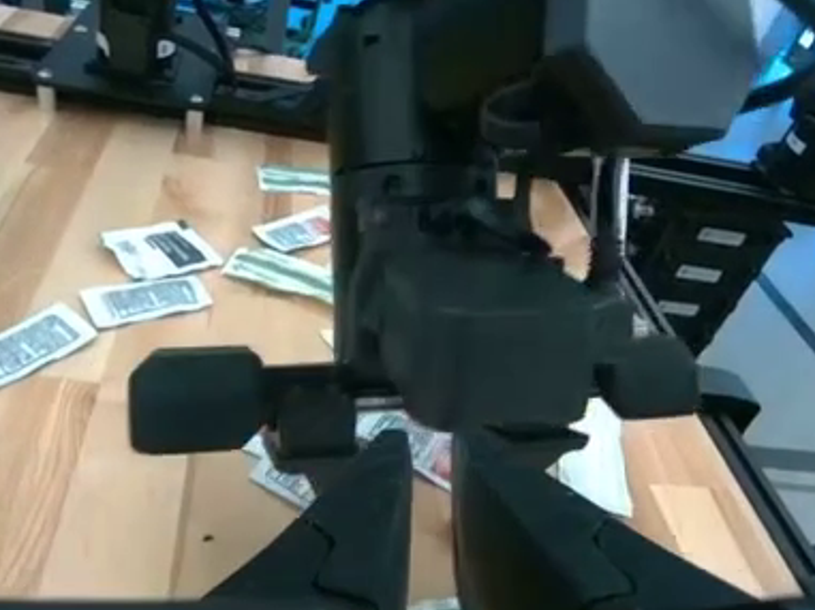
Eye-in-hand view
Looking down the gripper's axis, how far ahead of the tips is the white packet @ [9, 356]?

20.0cm.

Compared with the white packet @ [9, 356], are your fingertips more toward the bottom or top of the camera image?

Bottom.

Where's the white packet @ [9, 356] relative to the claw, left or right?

Left.

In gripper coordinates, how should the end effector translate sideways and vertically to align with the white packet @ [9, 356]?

Left by 17.9cm, down by 5.8cm.

